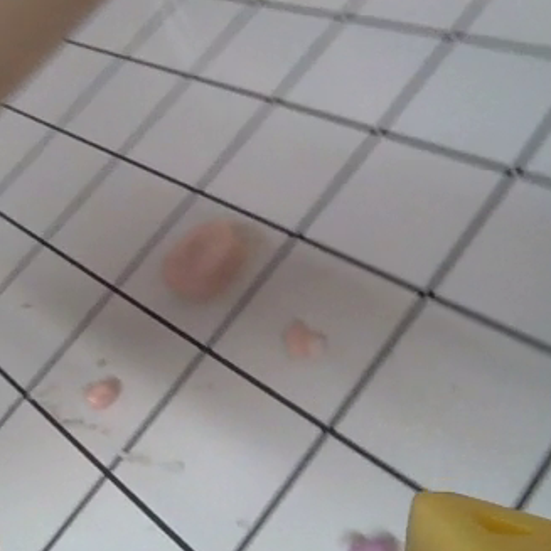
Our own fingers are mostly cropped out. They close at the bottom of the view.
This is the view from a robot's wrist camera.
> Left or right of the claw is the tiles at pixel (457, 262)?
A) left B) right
B)
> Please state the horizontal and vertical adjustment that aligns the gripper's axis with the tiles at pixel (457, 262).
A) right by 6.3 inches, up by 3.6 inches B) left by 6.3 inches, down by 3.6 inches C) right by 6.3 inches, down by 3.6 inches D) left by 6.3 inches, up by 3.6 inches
C)
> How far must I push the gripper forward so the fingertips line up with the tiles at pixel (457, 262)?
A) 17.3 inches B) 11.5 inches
B)
